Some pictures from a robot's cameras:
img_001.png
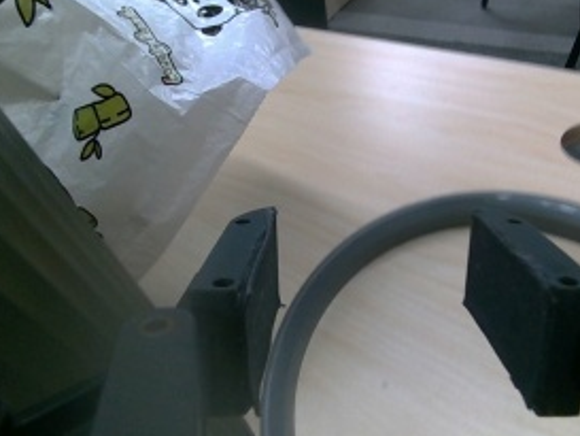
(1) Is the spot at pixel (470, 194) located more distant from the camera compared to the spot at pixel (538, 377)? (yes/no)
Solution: Yes.
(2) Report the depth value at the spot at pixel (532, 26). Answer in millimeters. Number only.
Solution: 1554
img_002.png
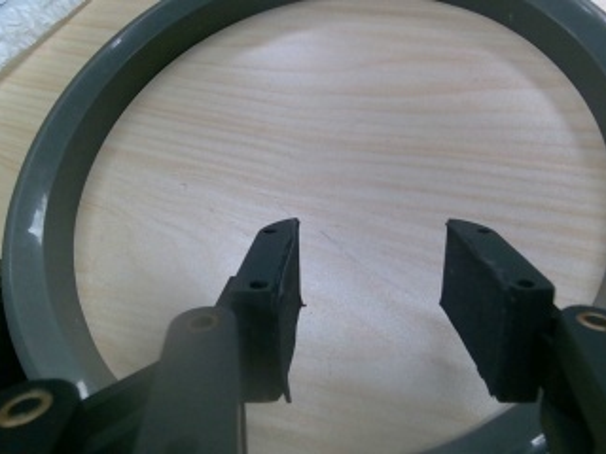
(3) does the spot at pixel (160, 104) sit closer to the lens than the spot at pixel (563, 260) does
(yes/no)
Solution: No.
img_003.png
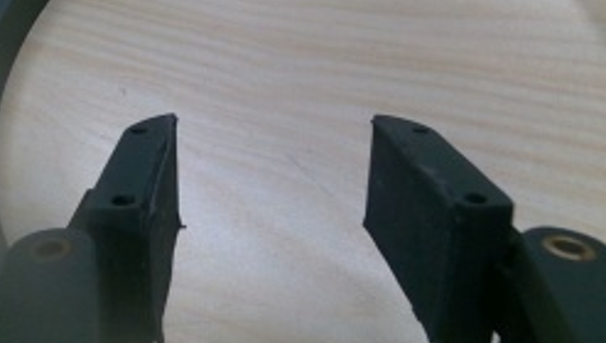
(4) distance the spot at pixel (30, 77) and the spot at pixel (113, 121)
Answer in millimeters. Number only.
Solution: 45
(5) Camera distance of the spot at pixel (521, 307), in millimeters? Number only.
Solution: 72
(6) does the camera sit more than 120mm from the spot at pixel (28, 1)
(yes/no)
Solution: Yes.
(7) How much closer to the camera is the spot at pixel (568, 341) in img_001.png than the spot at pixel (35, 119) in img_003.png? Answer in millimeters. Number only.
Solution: 119
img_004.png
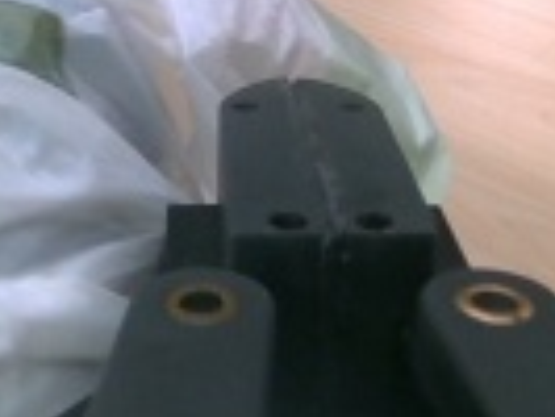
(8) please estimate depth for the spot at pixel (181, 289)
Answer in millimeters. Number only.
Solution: 73
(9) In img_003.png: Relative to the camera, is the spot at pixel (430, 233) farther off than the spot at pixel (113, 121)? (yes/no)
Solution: No.
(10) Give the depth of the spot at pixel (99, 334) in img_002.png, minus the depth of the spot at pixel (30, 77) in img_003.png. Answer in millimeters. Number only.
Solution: -32
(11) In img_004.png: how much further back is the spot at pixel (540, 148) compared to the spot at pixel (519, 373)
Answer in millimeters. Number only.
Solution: 375
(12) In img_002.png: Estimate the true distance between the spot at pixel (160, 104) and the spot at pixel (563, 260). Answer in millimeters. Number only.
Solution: 194
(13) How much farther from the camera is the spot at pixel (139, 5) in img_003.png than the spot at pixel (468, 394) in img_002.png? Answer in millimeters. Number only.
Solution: 81
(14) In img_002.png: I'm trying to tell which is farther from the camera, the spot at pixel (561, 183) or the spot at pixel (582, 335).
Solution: spot at pixel (561, 183)
